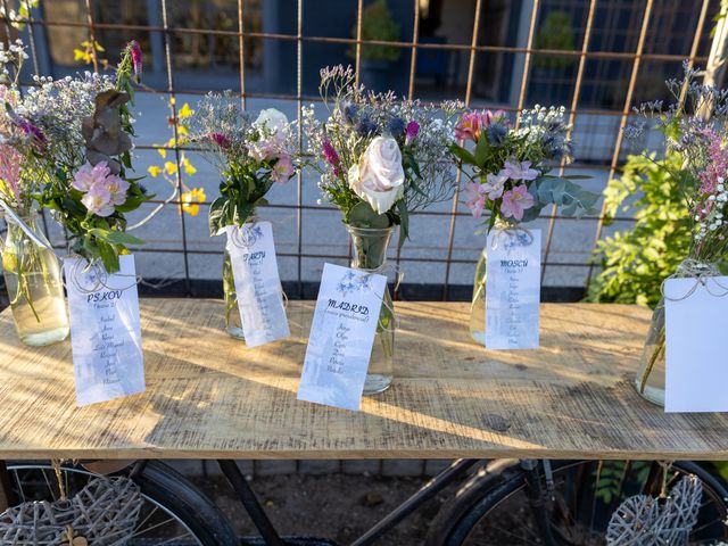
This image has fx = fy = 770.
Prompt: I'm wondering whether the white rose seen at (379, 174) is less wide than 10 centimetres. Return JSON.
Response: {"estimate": true}

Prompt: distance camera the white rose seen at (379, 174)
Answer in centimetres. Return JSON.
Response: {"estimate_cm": 92.0}

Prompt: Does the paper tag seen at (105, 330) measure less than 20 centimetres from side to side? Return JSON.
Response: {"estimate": true}

